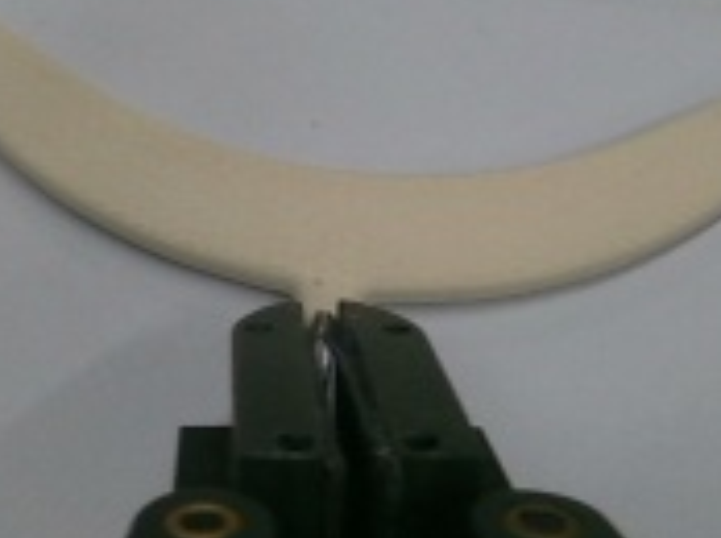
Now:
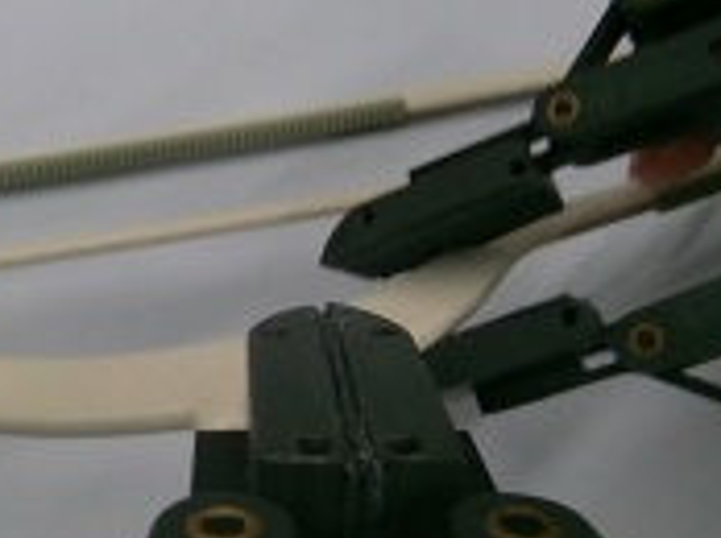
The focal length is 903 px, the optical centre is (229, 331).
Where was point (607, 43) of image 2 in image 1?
moved
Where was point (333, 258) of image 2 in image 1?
moved
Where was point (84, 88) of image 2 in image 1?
out of view
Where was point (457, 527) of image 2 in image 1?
on the gripper
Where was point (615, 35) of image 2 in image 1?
moved
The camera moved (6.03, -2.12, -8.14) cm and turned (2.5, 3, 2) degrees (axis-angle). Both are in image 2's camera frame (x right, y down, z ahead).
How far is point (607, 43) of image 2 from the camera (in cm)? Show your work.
Match in image 1: it moved, so can't triangulate
Depth ≈ 15.3 cm
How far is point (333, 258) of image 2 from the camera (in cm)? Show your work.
Match in image 1: it moved, so can't triangulate
Depth ≈ 16.5 cm
